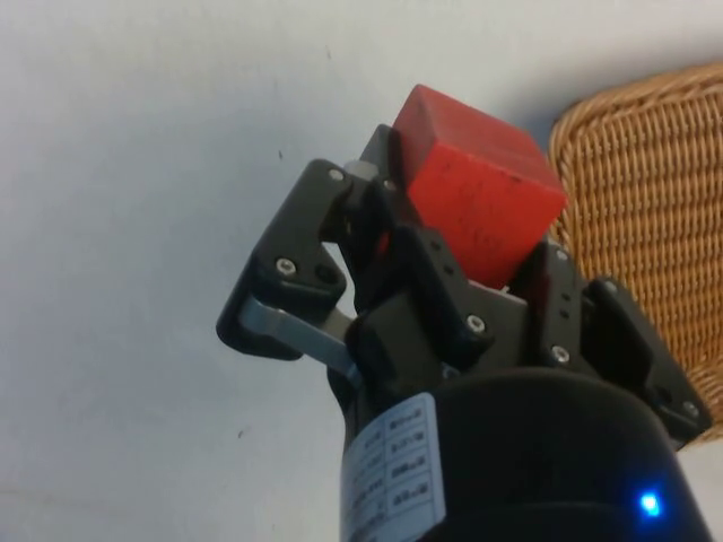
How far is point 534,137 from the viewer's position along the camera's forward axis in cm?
43.1

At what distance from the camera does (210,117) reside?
40.9 cm

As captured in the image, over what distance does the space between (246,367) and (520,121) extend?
0.873 feet

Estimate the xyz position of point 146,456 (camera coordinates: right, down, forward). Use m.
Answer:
(-0.179, 0.143, 0.570)

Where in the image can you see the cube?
(480, 198)

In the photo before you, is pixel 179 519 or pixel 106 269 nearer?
pixel 106 269

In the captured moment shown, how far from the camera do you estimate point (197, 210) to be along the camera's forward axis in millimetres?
444

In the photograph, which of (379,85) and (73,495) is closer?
(379,85)

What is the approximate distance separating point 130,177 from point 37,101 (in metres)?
0.065

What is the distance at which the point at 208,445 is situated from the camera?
1.865ft

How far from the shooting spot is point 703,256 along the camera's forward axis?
0.481 meters

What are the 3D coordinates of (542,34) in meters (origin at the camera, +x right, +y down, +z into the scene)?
(0.102, -0.142, 0.396)

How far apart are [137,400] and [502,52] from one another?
1.197 ft

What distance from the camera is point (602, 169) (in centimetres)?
43.6

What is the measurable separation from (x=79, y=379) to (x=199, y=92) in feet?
0.811

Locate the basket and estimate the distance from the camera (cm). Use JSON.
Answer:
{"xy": [650, 182], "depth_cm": 44.3}

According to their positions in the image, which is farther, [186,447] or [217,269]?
[186,447]

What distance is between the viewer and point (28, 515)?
60.0 centimetres

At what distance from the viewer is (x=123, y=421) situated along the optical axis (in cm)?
54.6
